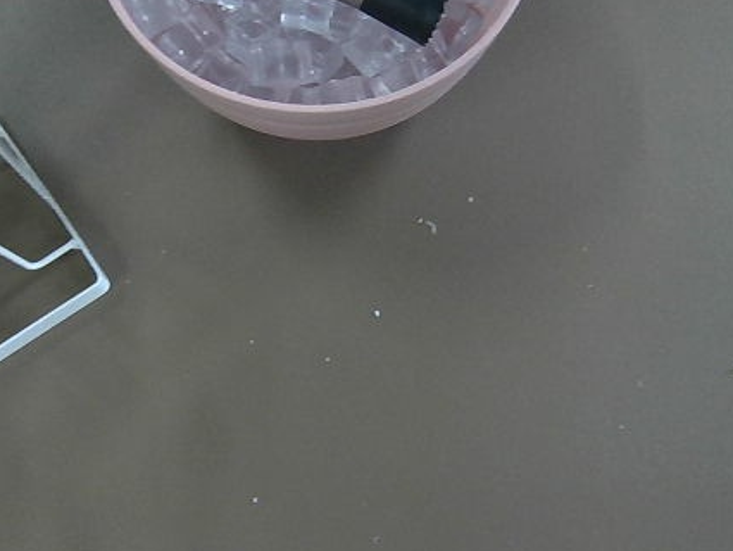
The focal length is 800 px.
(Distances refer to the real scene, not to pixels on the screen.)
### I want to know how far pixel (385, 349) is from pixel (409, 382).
2.0 cm

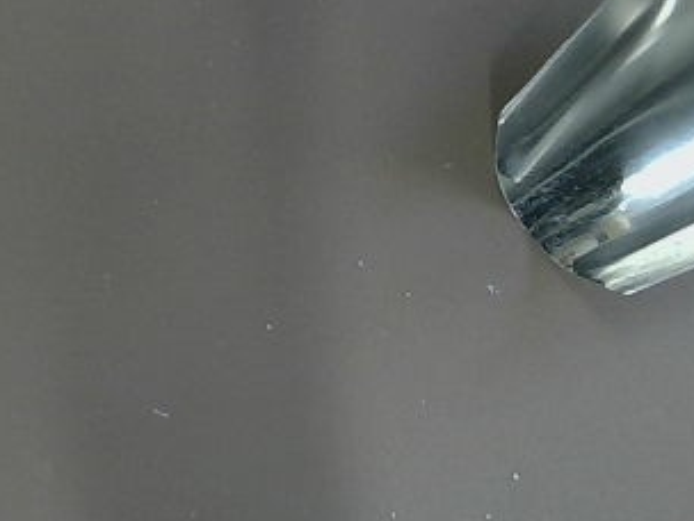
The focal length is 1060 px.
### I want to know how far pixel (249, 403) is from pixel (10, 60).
14.1 cm

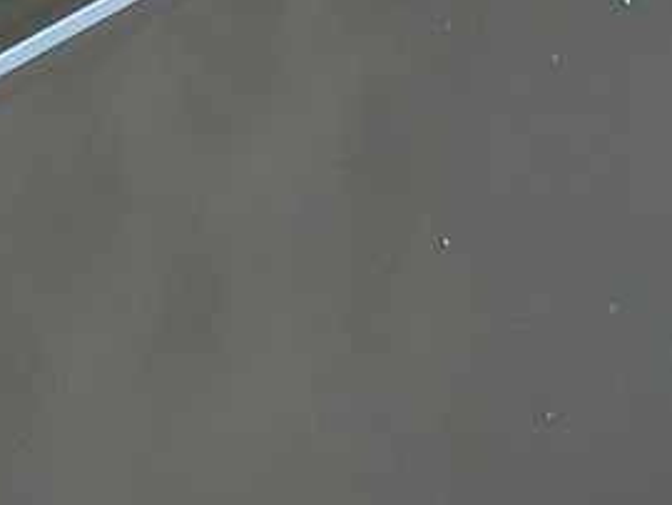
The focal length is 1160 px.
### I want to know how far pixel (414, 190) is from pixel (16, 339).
14.4 cm

